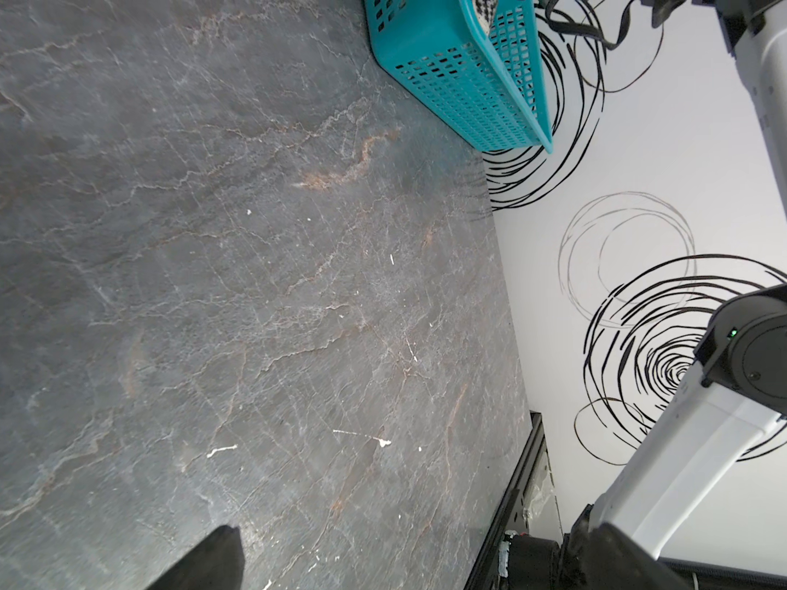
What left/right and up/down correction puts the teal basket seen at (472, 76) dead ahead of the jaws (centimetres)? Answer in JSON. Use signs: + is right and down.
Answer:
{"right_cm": 5.6, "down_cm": -13.2}
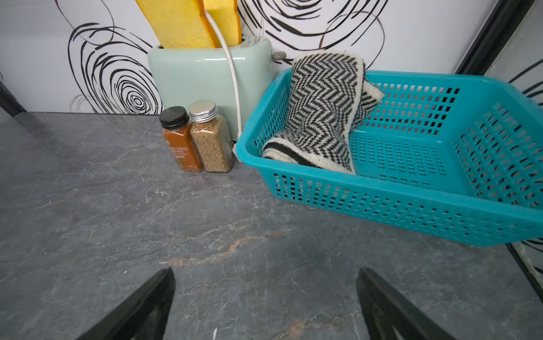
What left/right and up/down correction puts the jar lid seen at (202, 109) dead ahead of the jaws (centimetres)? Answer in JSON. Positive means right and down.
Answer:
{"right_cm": -9.7, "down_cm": -3.7}
